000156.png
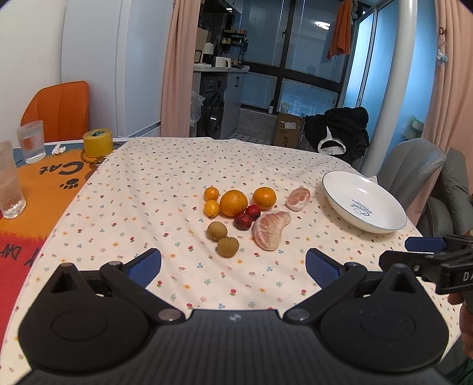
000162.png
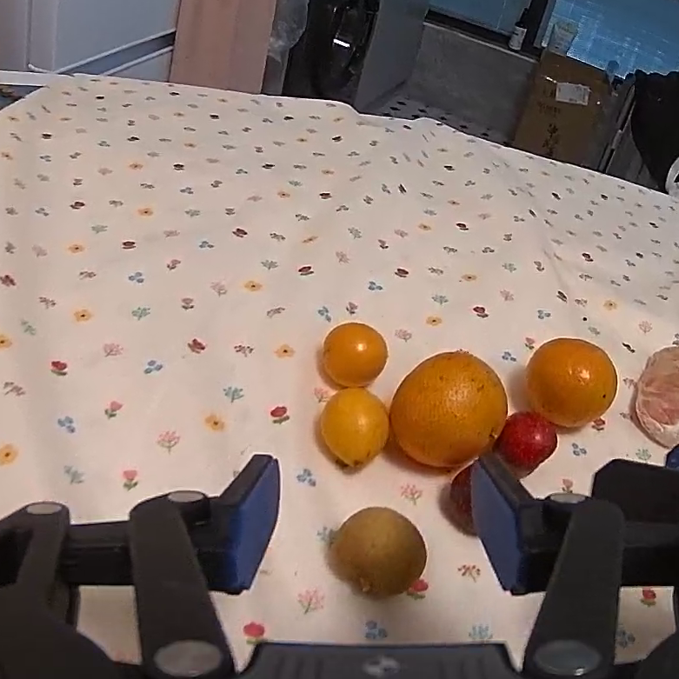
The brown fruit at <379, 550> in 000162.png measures 2.8 cm across.
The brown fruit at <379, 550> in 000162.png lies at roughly 18.0 cm from the camera.
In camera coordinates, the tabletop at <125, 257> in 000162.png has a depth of 28.4 cm.
